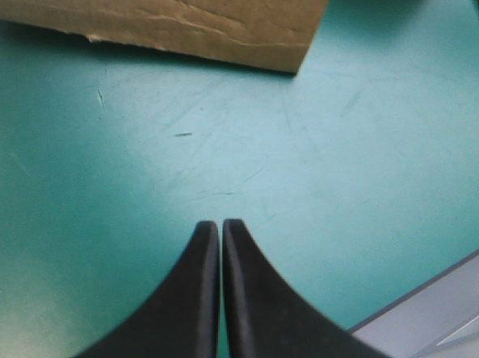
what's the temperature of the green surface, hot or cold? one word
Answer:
Unknown
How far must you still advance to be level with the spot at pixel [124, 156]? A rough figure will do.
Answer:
0.09 m
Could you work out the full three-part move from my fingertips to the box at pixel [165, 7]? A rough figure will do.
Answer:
Left 0.03 m; up 0.07 m; forward 0.11 m
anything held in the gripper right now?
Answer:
no, nothing
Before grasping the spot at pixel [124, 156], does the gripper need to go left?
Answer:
Yes
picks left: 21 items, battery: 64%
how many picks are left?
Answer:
21 items
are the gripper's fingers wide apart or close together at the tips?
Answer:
close together
